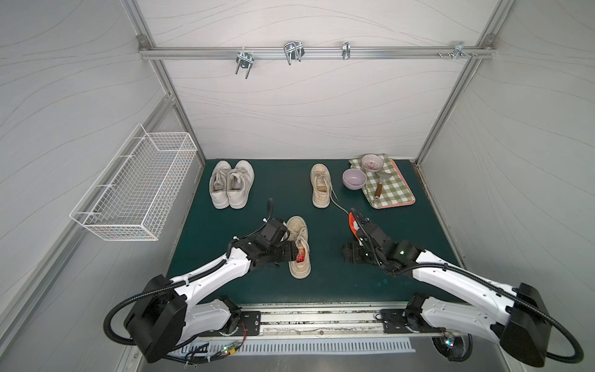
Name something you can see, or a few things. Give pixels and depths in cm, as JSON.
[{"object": "white sneaker", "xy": [240, 179], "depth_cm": 103.7}, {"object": "beige sneaker with red insole", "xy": [320, 173], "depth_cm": 107.9}, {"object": "green white checkered cloth", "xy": [389, 192], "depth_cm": 110.2}, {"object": "lilac ceramic bowl", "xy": [353, 179], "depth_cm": 112.5}, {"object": "wooden handled metal spatula", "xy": [383, 176], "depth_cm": 113.6}, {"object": "white sneaker", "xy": [218, 185], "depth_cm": 104.0}]
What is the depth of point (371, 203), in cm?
103.9
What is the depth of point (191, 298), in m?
0.439
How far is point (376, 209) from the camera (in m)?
1.046
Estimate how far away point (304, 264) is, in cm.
80.8
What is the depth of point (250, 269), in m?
0.603
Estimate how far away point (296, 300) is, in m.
0.804
